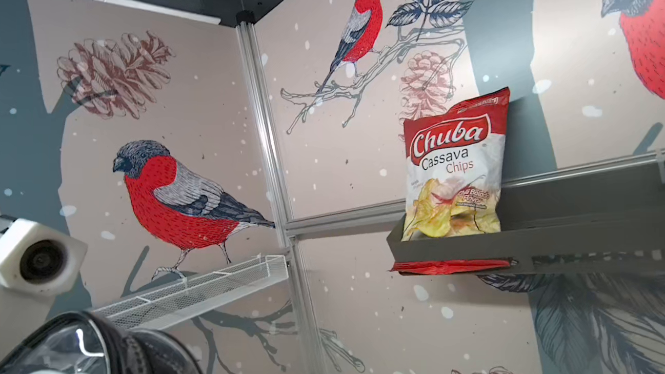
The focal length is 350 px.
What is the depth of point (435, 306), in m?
0.701
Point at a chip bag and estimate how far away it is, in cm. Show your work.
Location: (457, 142)
Endpoints: (407, 163), (501, 165)
Size in pixels = sqrt((501 - 407)^2 + (165 - 163)^2) = 94 px
Actual size ≈ 15.3 cm
Depth = focal length * actual size / size in pixels = 350 * 15.3 / 94 = 57.0 cm
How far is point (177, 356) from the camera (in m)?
0.133
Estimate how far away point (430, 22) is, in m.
0.632
